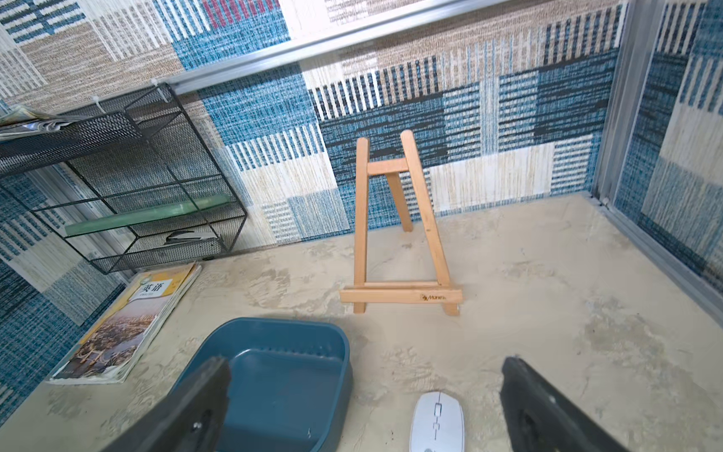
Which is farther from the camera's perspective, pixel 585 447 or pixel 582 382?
pixel 582 382

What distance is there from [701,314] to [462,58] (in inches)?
19.17

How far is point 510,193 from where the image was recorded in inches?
25.06

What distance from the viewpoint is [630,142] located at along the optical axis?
527mm

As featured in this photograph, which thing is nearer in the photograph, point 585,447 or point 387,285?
point 585,447

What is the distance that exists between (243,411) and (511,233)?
54.2 centimetres

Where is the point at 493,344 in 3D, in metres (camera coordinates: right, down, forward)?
(0.188, 0.156, 0.406)

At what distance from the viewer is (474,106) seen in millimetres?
547

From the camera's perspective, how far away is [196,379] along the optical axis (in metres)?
0.084

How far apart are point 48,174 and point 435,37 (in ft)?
2.795

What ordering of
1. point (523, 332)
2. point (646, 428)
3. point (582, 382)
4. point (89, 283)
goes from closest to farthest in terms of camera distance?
point (646, 428) < point (582, 382) < point (523, 332) < point (89, 283)

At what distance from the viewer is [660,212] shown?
1.624ft

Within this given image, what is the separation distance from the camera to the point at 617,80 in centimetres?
49.2

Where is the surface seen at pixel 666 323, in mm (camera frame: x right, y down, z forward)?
(398, 118, 369)

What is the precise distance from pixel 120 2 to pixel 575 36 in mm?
780

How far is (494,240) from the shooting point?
553mm

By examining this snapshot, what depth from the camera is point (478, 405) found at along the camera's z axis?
0.358 metres

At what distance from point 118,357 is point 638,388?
81.1 centimetres

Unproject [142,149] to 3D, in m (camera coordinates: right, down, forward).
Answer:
(-0.471, -0.155, 0.609)

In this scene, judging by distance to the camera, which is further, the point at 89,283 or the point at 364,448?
the point at 89,283

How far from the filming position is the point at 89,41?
20.02 inches

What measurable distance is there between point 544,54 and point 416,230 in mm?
386

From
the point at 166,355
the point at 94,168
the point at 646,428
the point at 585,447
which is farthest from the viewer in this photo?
the point at 94,168
